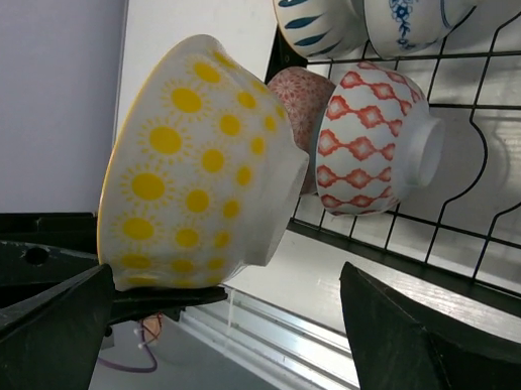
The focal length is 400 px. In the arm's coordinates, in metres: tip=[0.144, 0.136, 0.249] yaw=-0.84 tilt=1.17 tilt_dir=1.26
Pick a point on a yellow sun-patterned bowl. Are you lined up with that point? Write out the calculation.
Yellow sun-patterned bowl: at (205, 174)
Going straight down, the gripper lands at: (471, 256)
Error right in the image: about 0.006 m, ignoring height (the point only appears left of the landing spot because of the viewpoint)
Error up in the image: about 0.035 m
Image right, in the arm's axes = (cos(yaw), sin(yaw)) = (cos(-0.84), sin(-0.84)) = (0.667, -0.745)
Image up, in the arm's axes = (-sin(yaw), cos(yaw)) = (0.745, 0.667)
Move = error right * image right + error up * image up = 0.006 * (0.667, -0.745) + 0.035 * (0.745, 0.667) = (0.030, 0.019) m
Target = tip + move = (0.144, 0.136) + (0.030, 0.019) = (0.174, 0.155) m
Length of the move = sqrt(0.030^2 + 0.019^2) = 0.036 m
Lined up (within 0.02 m)? 0.036 >= 0.02, so no
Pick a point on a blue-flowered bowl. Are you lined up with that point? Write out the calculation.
Blue-flowered bowl: at (409, 16)
Going straight down, the gripper lands at: (471, 256)
Error right in the image: about -0.003 m
Error up in the image: about 0.157 m
Image right, in the arm's axes = (cos(yaw), sin(yaw)) = (cos(-0.84), sin(-0.84)) = (0.667, -0.745)
Image up, in the arm's axes = (-sin(yaw), cos(yaw)) = (0.745, 0.667)
Move = error right * image right + error up * image up = -0.003 * (0.667, -0.745) + 0.157 * (0.745, 0.667) = (0.115, 0.107) m
Target = tip + move = (0.144, 0.136) + (0.115, 0.107) = (0.259, 0.243) m
Length of the move = sqrt(0.115^2 + 0.107^2) = 0.157 m
Lined up (within 0.02 m)? 0.157 >= 0.02, so no
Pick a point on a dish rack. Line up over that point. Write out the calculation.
Dish rack: at (475, 235)
Going straight down, the gripper lands at: (471, 256)
Error right in the image: about 0.004 m
Error up in the image: about 0.017 m
Image right, in the arm's axes = (cos(yaw), sin(yaw)) = (cos(-0.84), sin(-0.84)) = (0.667, -0.745)
Image up, in the arm's axes = (-sin(yaw), cos(yaw)) = (0.745, 0.667)
Move = error right * image right + error up * image up = 0.004 * (0.667, -0.745) + 0.017 * (0.745, 0.667) = (0.015, 0.008) m
Target = tip + move = (0.144, 0.136) + (0.015, 0.008) = (0.159, 0.144) m
Length of the move = sqrt(0.015^2 + 0.008^2) = 0.017 m
Lined up to begin with (within 0.02 m)? 0.017 < 0.02, so yes
